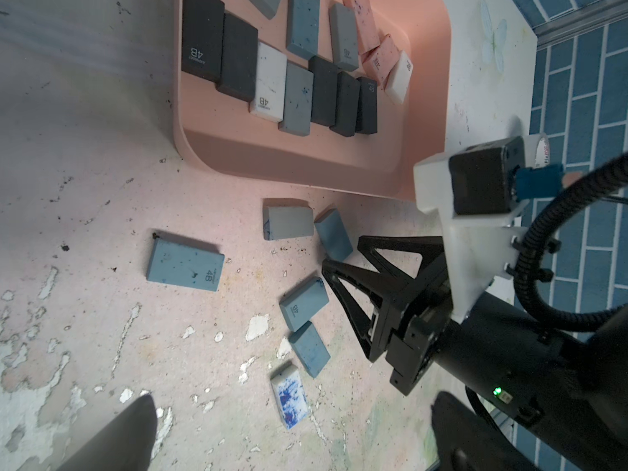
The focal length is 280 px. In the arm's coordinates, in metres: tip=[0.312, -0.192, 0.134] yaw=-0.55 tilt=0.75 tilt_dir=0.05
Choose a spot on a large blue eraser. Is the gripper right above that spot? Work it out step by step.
Large blue eraser: pixel (186, 266)
Where the gripper would land: (184, 307)
Error right in the picture ≈ -0.001 m
Error up in the picture ≈ 0.028 m
Picture right, in the arm's axes = (cos(yaw), sin(yaw)) = (cos(-0.55), sin(-0.55)) = (0.853, -0.523)
Picture up, in the arm's axes = (-sin(yaw), cos(yaw)) = (0.523, 0.853)
Move = error right × picture right + error up × picture up = -0.001 × (0.853, -0.523) + 0.028 × (0.523, 0.853) = (0.014, 0.024) m
Goal = tip + move = (0.312, -0.192) + (0.014, 0.024) = (0.326, -0.168) m
Distance to move = √(0.014² + 0.024²) = 0.028 m
Lined up (within 0.02 m)? 0.028 ≥ 0.02, so no
